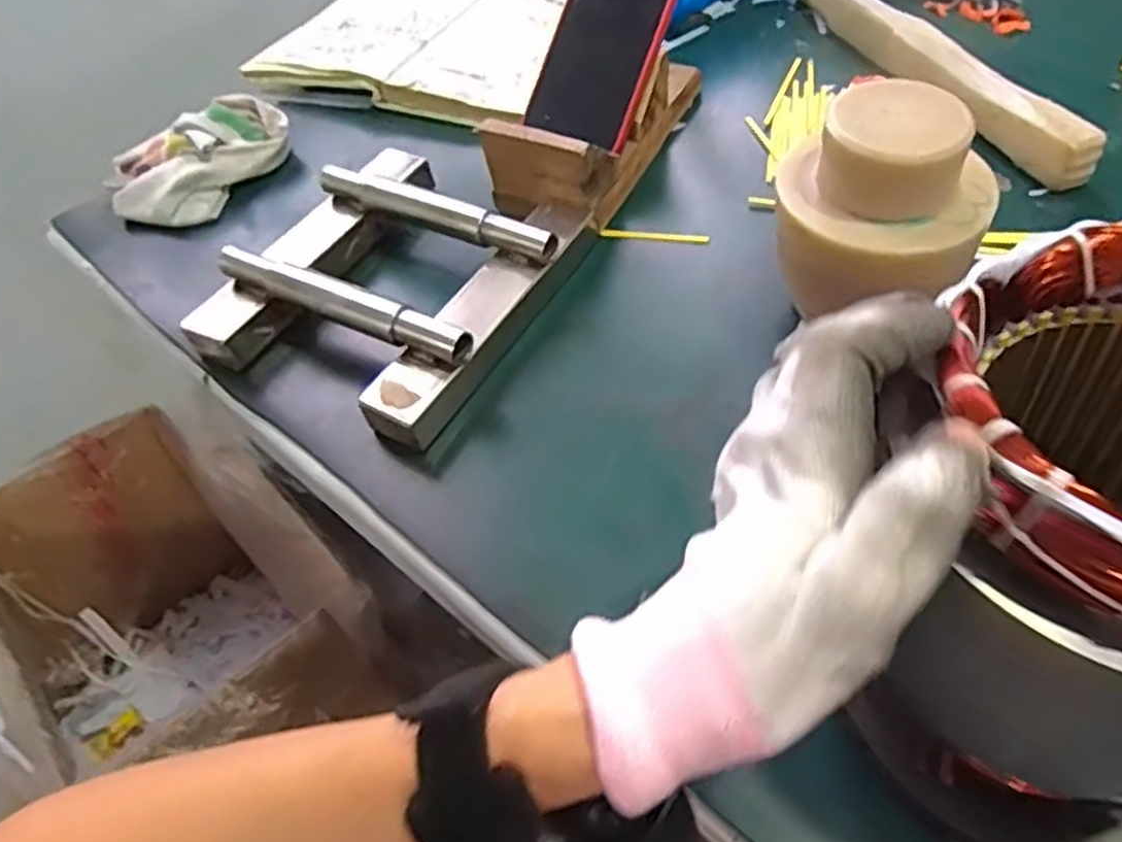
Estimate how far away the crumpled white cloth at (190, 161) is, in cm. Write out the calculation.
Edge pixels: (120, 217), (283, 111)
True span ≈ 14.4 cm
Apparent span = sqrt((283 - 120)^2 + (217 - 111)^2) = 194 px
Focal length ≈ 790 px
Distance = focal length * true span / apparent span = 790 * 14.4 / 194 = 58.6 cm
